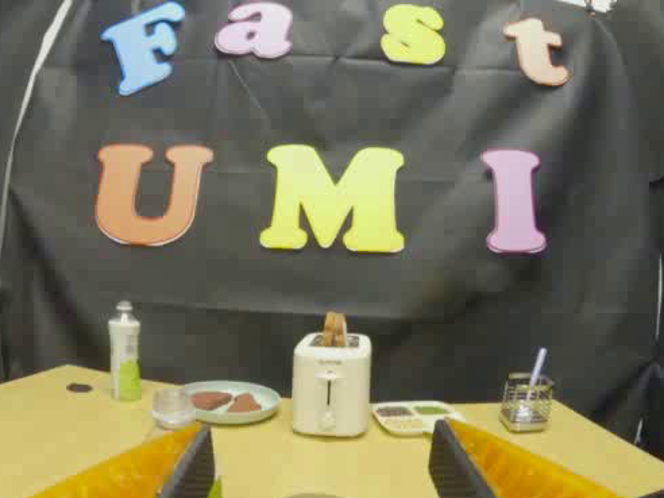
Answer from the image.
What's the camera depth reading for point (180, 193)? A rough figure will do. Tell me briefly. 100 centimeters, roughly.
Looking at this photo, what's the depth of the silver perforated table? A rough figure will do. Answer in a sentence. The camera can't see the silver perforated table from here.
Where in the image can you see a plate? (232, 402)
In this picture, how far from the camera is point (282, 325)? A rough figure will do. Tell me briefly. About 96 centimeters from the camera.
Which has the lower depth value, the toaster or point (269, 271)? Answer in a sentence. The toaster is in front.
